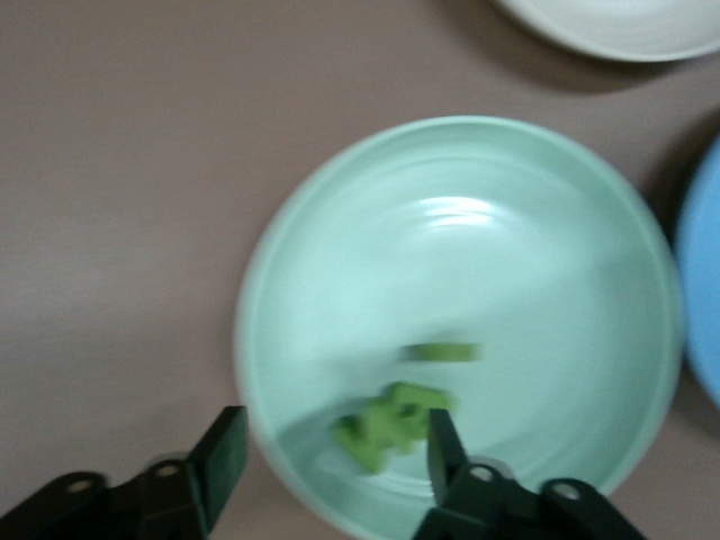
(1) How far from pixel (x=649, y=155) is pixel (x=185, y=79) (millimetres)? Reply in plain English.
Solution: approx 236 mm
(2) how far away is pixel (x=185, y=79) from the camera in this shot
Use millimetres. Reply in plain English.
Solution: Somewhere near 200 mm.
(3) Distance of pixel (x=649, y=155) from the lens (millimetres)? Reply in plain English.
Solution: Roughly 227 mm.
(4) Estimate how far pixel (x=273, y=312) lies from pixel (x=102, y=370) in the physical scene. Use millimetres. Reply in plain English.
Solution: Somewhere around 86 mm.
